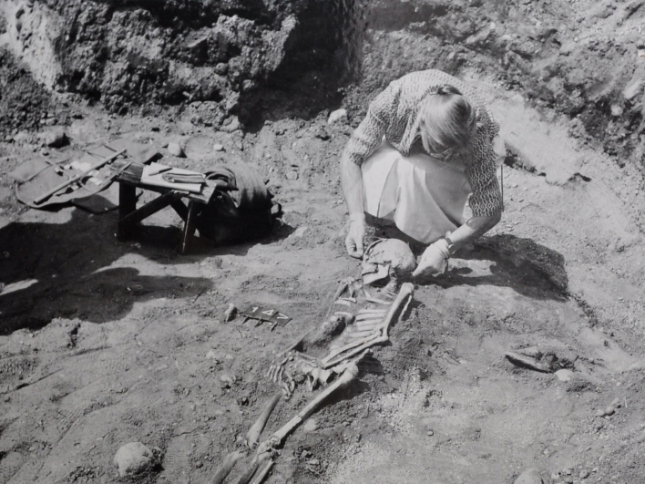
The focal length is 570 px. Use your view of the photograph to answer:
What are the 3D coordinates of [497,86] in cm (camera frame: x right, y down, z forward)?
(175, -155, 569)

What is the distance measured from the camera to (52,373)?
3.26 m

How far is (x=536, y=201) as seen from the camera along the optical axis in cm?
500

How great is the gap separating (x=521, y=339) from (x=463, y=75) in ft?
10.2

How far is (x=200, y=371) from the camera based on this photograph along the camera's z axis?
3.31 m

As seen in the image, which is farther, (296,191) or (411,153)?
(296,191)

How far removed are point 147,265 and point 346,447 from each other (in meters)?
2.12

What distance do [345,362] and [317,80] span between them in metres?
3.74

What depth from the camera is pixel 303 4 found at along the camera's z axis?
5999mm

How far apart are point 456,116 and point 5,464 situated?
3008 mm

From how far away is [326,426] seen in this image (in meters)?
3.05

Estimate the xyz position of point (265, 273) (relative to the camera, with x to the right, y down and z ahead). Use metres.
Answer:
(-0.42, 0.24, 4.23)

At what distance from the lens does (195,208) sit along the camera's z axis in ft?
14.2

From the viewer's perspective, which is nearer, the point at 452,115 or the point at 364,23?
the point at 452,115

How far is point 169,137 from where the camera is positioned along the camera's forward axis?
5726mm

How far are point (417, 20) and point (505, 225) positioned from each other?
8.26 feet

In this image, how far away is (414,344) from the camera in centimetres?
361

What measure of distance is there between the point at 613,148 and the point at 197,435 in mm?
4202

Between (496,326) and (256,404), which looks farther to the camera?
(496,326)

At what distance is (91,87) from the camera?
5.94 m

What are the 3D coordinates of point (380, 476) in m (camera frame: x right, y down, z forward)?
(0.29, 1.18, 2.87)

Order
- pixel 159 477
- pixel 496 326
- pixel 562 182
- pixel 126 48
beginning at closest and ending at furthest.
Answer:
pixel 159 477 < pixel 496 326 < pixel 562 182 < pixel 126 48

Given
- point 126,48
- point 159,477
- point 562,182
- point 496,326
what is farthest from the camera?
point 126,48
